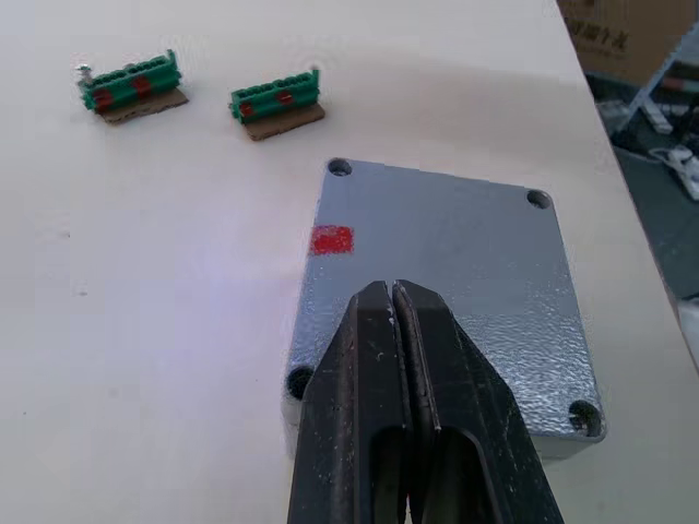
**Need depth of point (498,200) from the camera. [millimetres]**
131 millimetres from the camera.

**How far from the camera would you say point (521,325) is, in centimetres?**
It's 10.8 centimetres away.

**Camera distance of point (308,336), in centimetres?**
It's about 9.6 centimetres away.

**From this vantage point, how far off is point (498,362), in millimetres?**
It's about 101 millimetres away.

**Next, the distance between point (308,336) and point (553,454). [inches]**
Approximately 2.6 inches.

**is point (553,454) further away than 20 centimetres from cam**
No.

